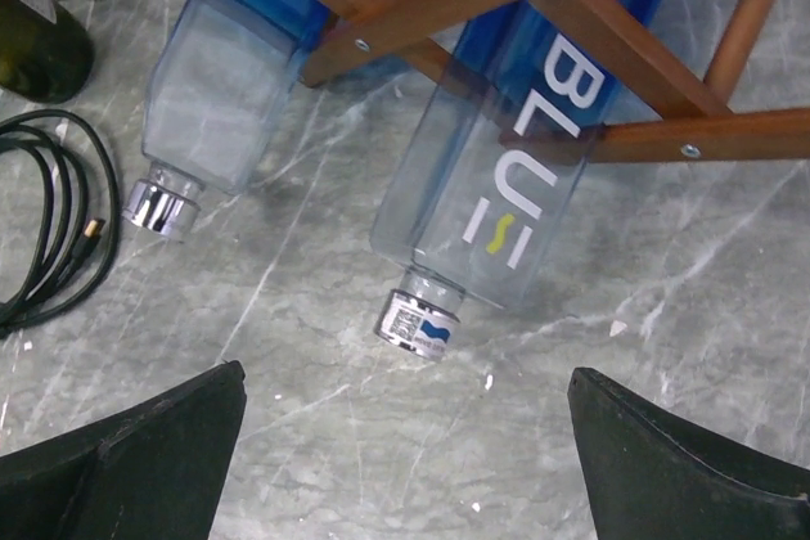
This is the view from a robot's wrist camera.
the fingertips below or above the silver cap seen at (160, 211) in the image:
below
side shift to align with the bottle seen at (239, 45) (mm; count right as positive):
-87
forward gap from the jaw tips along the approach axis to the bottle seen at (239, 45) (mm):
192
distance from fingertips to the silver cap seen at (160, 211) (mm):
198
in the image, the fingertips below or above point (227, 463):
above
